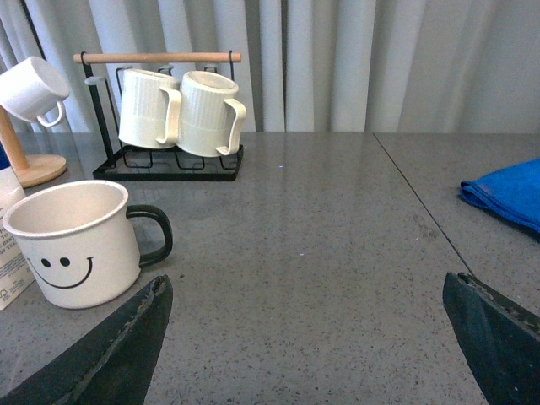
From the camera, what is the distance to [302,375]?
0.788ft

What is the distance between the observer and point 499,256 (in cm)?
35.7

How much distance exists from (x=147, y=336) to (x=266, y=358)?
0.621 ft

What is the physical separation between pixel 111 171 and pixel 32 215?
10.84 inches

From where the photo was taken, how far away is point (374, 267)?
341 mm

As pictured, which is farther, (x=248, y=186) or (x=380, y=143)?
(x=380, y=143)

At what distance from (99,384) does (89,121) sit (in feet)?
2.592

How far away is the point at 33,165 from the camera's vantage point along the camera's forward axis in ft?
1.827

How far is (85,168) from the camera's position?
22.64 inches

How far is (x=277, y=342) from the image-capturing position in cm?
26.4

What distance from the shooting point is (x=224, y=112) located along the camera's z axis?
1.453ft

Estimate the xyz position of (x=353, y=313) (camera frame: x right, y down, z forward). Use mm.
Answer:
(71, 92, 289)

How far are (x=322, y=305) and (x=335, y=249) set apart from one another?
85mm

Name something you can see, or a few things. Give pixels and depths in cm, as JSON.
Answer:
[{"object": "cup", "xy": [71, 242], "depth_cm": 25.1}, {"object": "blue cloth", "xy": [505, 194], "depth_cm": 42.1}]

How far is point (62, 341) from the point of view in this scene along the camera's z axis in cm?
26.4

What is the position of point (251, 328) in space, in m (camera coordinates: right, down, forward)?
(-0.015, 0.100, 0.275)

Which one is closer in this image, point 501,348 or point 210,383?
point 501,348

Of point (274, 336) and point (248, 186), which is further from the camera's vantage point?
point (248, 186)
